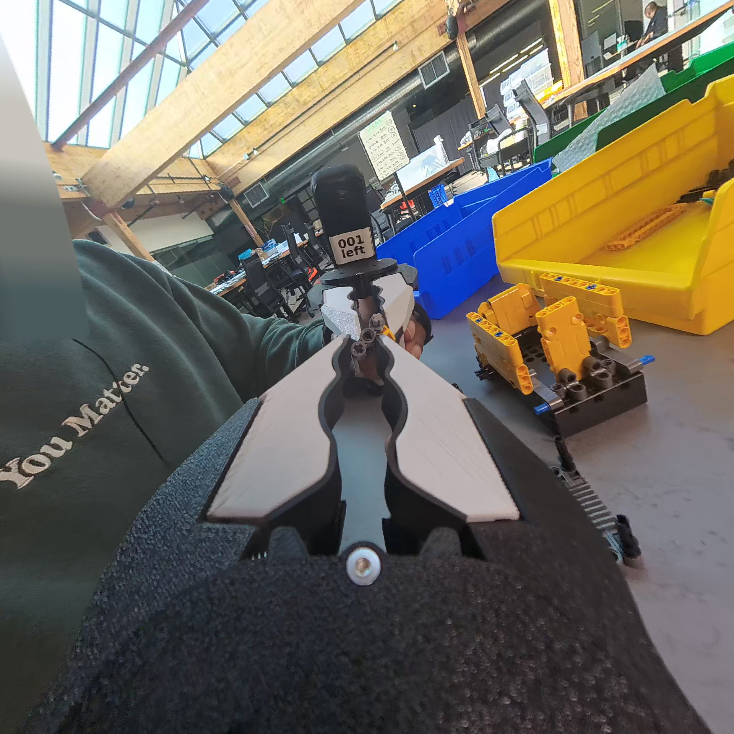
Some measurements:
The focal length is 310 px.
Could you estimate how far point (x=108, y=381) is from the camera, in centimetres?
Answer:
24.3 centimetres
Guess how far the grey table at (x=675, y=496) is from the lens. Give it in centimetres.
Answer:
15.0 centimetres
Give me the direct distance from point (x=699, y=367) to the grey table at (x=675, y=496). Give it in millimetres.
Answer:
100 millimetres
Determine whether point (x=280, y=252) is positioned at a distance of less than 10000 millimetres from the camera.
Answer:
yep
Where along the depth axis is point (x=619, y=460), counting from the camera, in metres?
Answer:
0.176 metres
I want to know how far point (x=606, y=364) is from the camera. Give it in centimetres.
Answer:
19.3 centimetres
